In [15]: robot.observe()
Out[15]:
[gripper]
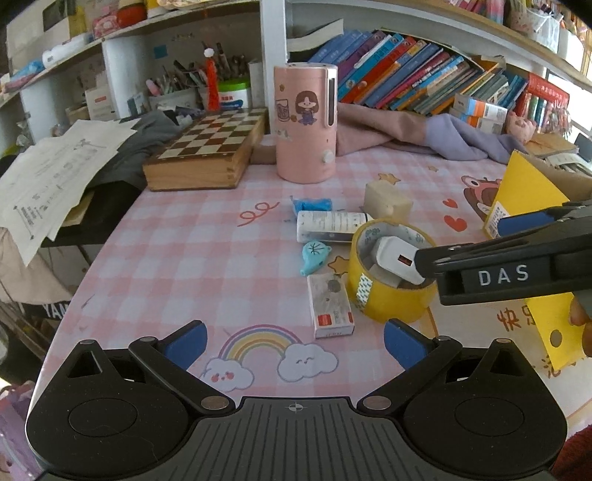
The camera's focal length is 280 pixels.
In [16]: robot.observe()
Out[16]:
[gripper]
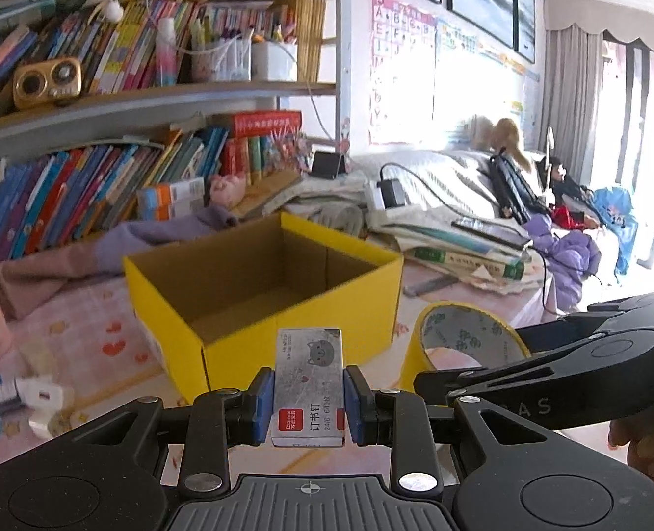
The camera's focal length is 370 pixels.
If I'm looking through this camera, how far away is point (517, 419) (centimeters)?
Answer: 7.7cm
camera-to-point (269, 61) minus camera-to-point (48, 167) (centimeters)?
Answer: 16.7cm
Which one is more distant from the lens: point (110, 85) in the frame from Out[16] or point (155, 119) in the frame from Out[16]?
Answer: Point (155, 119) in the frame from Out[16]
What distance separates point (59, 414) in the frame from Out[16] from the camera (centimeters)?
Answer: 27.4cm
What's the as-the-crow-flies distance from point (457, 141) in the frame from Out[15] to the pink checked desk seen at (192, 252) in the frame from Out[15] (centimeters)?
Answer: 51.8cm
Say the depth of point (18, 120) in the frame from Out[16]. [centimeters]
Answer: 43.5cm
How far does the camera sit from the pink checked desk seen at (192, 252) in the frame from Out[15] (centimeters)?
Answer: 28.5cm
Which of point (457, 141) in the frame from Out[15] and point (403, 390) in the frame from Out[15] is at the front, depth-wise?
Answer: Point (403, 390) in the frame from Out[15]
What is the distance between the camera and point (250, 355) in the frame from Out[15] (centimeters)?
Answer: 20.3cm
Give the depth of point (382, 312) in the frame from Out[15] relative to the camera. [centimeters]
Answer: 21.4cm
